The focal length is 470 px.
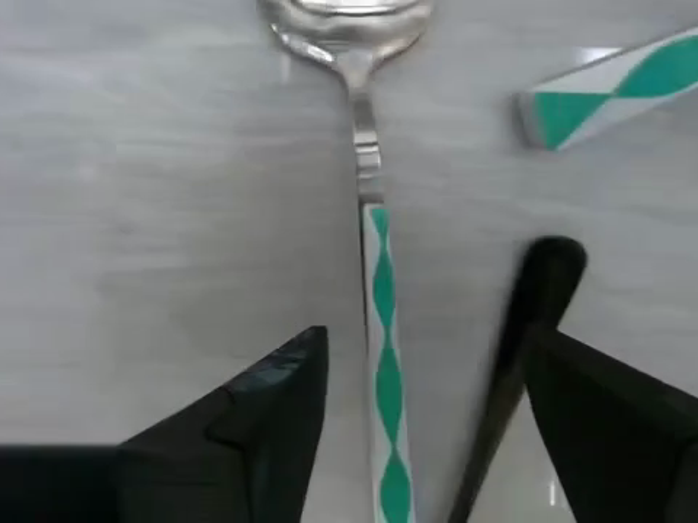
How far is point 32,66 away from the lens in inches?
3.81

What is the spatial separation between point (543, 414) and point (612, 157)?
66 mm

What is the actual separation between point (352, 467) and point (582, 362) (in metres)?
0.07

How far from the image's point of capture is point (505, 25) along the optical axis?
0.10 m

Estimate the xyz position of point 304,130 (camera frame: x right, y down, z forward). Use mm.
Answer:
(-10, -29, 104)

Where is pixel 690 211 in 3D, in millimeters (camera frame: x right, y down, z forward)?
(89, -13, 117)

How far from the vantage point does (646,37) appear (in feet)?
0.35

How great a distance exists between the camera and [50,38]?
0.10m

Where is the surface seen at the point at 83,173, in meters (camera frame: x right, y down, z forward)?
(-0.056, -0.019, 0.102)

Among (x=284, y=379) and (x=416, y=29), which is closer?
(x=284, y=379)

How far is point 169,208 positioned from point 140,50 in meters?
0.03

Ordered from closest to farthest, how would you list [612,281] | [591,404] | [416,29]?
[591,404]
[416,29]
[612,281]

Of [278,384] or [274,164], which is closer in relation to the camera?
[278,384]

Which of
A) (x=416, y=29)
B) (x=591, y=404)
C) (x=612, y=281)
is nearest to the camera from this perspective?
(x=591, y=404)

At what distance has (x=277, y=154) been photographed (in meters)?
0.10

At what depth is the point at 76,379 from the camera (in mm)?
113

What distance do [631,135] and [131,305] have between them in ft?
0.41

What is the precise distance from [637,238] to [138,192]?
12.2cm

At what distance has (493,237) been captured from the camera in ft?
0.38

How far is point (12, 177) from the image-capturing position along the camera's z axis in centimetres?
10.1

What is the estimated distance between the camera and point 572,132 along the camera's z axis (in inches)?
4.02

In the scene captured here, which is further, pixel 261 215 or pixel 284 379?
pixel 261 215
